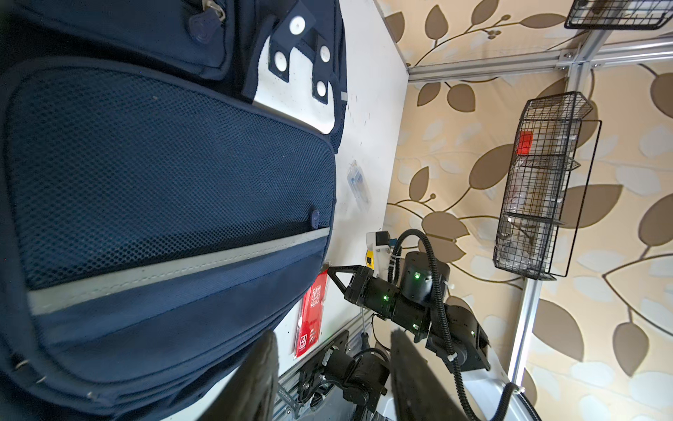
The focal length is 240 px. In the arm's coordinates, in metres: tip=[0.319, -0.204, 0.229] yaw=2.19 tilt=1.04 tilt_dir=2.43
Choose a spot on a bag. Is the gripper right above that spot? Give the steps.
Bag: pixel (167, 190)
Spot straight below the gripper: (191, 275)
Offset right in the image ≈ -0.004 m
Offset up in the image ≈ 0.050 m
Image right, in the arm's axes = (cos(yaw), sin(yaw)) = (cos(2.19), sin(2.19)) = (-0.580, 0.814)
Image up, in the arm's axes = (-sin(yaw), cos(yaw)) = (-0.814, -0.580)
Move = offset right × image right + offset up × image up = -0.004 × (-0.580, 0.814) + 0.050 × (-0.814, -0.580) = (-0.038, -0.032) m
Target = tip + move = (0.319, -0.204) + (-0.038, -0.032) = (0.281, -0.236) m
Length of the move = √((-0.038)² + (-0.032)²) = 0.050 m
Lined up (within 0.02 m)? 0.050 ≥ 0.02, so no
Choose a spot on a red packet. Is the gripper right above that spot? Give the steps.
Red packet: pixel (309, 323)
Spot straight below the gripper: (191, 275)
Offset right in the image ≈ 0.251 m
Offset up in the image ≈ -0.250 m
Image right, in the arm's axes = (cos(yaw), sin(yaw)) = (cos(2.19), sin(2.19)) = (-0.580, 0.814)
Image up, in the arm's axes = (-sin(yaw), cos(yaw)) = (-0.814, -0.580)
Move = offset right × image right + offset up × image up = 0.251 × (-0.580, 0.814) + (-0.250) × (-0.814, -0.580) = (0.058, 0.349) m
Target = tip + move = (0.319, -0.204) + (0.058, 0.349) = (0.377, 0.145) m
Length of the move = √(0.058² + 0.349²) = 0.354 m
Lined up (within 0.02 m)? 0.354 ≥ 0.02, so no
